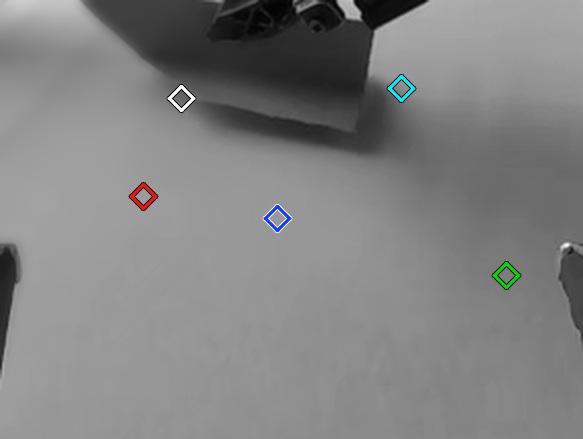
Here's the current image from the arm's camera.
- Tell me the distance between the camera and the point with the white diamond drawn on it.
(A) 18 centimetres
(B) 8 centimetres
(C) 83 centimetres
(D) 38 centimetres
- (D)
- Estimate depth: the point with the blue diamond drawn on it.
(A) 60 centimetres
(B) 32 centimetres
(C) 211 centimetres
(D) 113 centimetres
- (B)
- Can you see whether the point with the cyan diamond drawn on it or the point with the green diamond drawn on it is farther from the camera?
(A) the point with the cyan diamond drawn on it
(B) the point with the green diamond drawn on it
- (A)
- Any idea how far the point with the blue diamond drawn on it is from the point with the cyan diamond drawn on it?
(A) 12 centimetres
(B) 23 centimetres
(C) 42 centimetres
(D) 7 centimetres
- (A)
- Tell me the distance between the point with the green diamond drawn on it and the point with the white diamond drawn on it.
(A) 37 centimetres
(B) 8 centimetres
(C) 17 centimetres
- (C)
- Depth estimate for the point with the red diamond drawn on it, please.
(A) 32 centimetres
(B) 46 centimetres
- (A)
